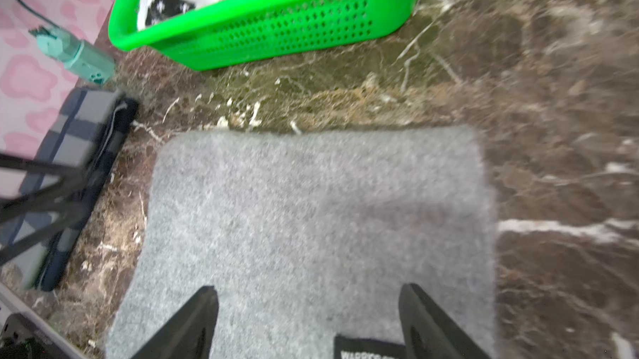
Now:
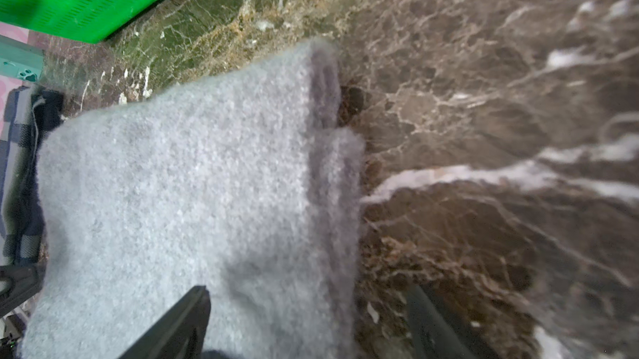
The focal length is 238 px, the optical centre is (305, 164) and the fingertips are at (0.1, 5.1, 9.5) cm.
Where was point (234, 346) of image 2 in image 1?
[390, 333]
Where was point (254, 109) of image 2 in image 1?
[436, 163]
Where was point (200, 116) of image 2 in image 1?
[379, 159]
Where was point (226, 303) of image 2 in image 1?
[390, 298]
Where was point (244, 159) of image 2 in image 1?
[432, 193]
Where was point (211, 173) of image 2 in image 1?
[393, 199]
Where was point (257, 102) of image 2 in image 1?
[438, 159]
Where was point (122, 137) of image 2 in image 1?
[283, 159]
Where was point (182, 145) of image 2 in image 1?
[358, 176]
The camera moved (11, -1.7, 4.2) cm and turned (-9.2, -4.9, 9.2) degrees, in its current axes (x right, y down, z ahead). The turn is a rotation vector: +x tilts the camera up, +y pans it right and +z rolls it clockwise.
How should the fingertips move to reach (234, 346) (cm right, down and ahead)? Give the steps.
In image 1: (390, 333)
Lens distortion: small
Corrected for the turn = (390, 333) rotated by (9.2, 4.9, -9.2) degrees = (427, 270)
Shift in x = 427 - 234 = 193 px
Pixels from centre = 427 - 305 = 122 px
Depth = (focal length * move right - pixels from centre * move ahead) / shift = (238 * 11 - 122 * 4.2) / 193 = (2618 - 512.4) / 193 = 2105.6 / 193 = 10.9 cm
Right of the camera: about -3.2 cm
Down from the camera: about 7.8 cm
From the fingertips = (right, down, depth) - fingertips = (-3.2, 7.8, 10.9) - (0.1, 5.1, 9.5) = (-3.3, 2.7, 1.4) cm
Between the fingers? no
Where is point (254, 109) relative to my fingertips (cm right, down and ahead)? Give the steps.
In image 1: (436, 163)
Lens distortion: small
Corrected for the turn = (436, 163) rotated by (9.2, 4.9, -9.2) degrees = (462, 99)
Shift in x = 462 - 254 = 208 px
Pixels from centre = 462 - 305 = 157 px
Depth = (focal length * move right - pixels from centre * move ahead) / shift = (238 * 11 - 157 * 4.2) / 208 = (2618 - 659.4) / 208 = 1958.6 / 208 = 9.4 cm
Right of the camera: about -2.0 cm
Down from the camera: about -2.0 cm
From the fingertips = (right, down, depth) - fingertips = (-2.0, -2.0, 9.4) - (0.1, 5.1, 9.5) = (-2.1, -7.1, -0.1) cm
Between the fingers? no
